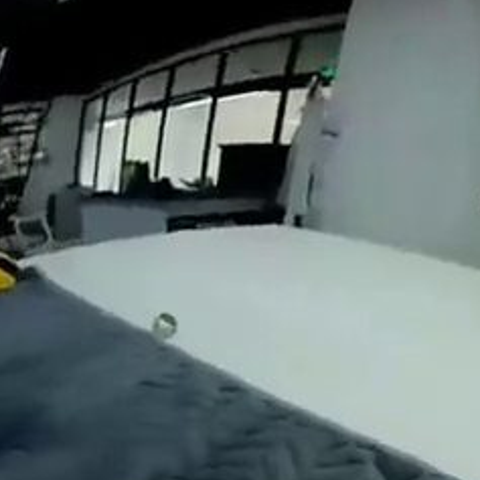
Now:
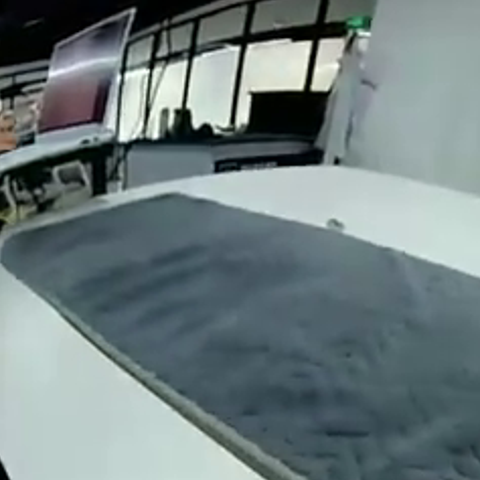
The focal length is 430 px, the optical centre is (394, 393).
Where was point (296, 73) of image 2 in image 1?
[265, 125]
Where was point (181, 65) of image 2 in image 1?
[156, 116]
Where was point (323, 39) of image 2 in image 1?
[292, 89]
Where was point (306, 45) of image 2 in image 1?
[276, 95]
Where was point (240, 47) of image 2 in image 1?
[211, 98]
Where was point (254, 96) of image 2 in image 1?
[223, 148]
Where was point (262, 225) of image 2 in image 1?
[66, 332]
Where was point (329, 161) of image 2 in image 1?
[289, 219]
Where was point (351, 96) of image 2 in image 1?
[312, 148]
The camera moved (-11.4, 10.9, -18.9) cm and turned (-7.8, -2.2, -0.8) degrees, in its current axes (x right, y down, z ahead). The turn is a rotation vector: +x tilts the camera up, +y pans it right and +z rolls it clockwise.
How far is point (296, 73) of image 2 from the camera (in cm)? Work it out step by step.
Match in image 1: (265, 125)
Lens distortion: too large to triangulate
Depth by eye ≈ 323.2 cm
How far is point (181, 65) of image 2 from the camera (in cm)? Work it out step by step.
Match in image 1: (156, 116)
Lens distortion: too large to triangulate
Depth by eye ≈ 369.3 cm
